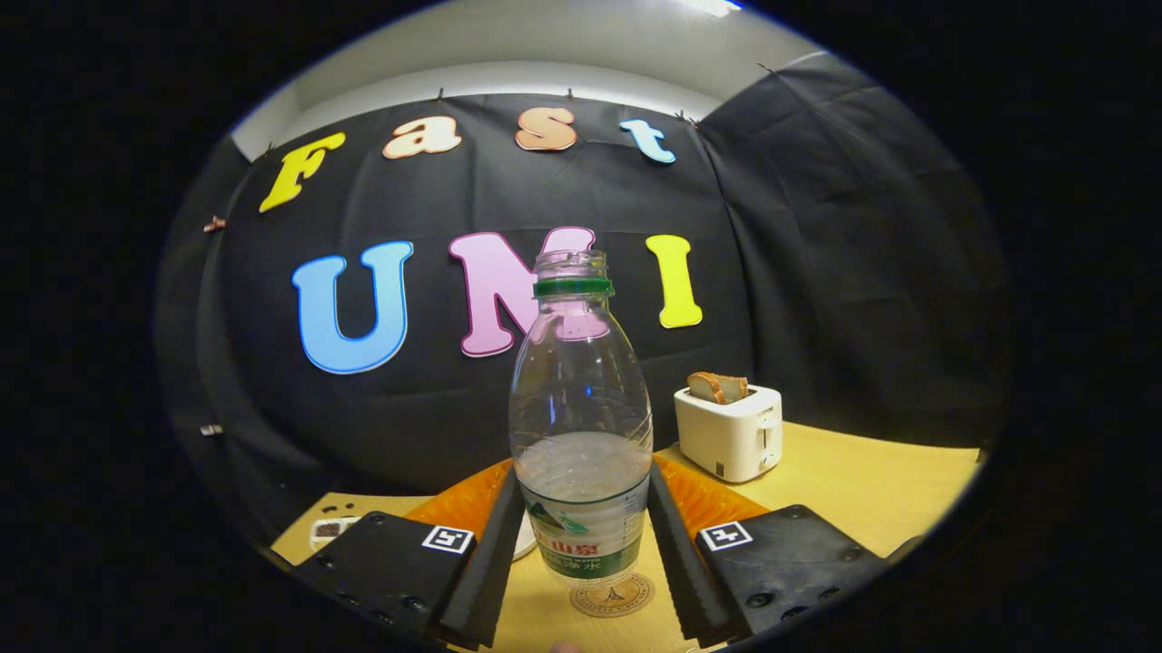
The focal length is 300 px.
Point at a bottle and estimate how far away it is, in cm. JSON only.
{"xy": [581, 425], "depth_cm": 10.0}
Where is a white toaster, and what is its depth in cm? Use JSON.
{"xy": [729, 432], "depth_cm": 39.2}
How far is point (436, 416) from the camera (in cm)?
53.6
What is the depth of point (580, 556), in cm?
10.1
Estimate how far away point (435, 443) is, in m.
0.529
